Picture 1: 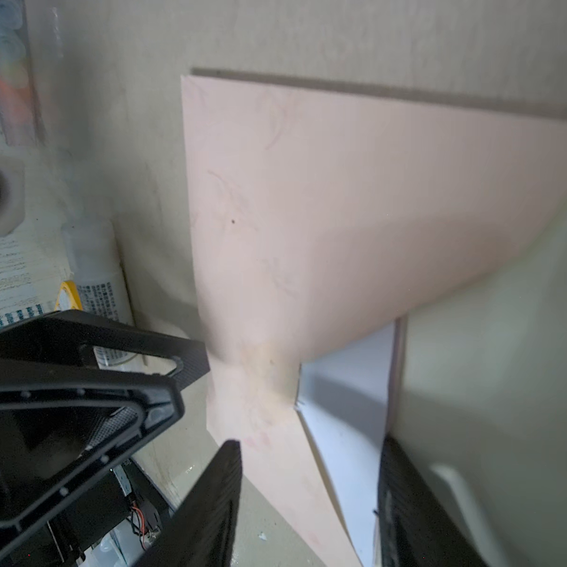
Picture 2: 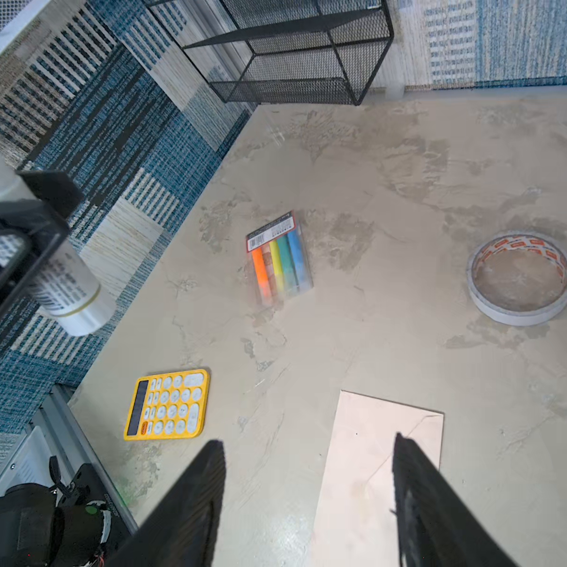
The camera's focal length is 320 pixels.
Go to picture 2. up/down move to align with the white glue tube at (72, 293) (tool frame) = Up by 1.5 cm.
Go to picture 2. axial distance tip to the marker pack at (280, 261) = 37.9 cm.
